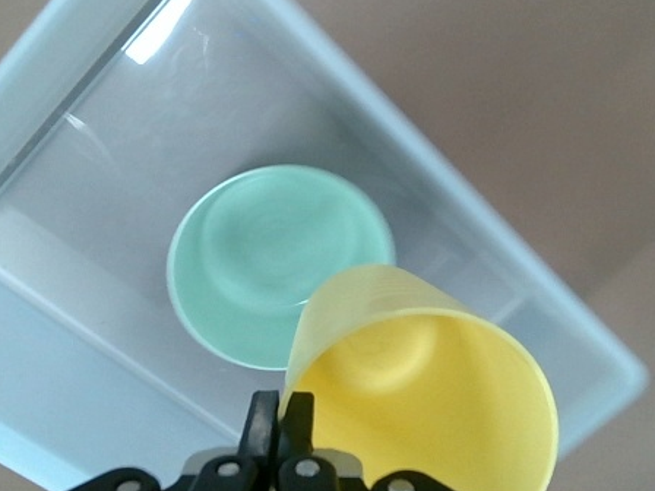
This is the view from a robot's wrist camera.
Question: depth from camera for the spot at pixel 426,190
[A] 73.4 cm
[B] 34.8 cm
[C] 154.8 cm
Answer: [B]

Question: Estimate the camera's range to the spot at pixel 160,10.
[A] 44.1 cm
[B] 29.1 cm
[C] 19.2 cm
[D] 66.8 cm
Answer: [B]

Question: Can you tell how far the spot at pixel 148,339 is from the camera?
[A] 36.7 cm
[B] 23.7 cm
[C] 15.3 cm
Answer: [A]

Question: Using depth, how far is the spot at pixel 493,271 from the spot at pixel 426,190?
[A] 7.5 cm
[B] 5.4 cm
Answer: [A]

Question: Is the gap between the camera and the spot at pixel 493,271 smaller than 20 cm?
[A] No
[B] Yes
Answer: [A]

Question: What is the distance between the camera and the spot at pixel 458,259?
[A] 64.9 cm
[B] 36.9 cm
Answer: [B]

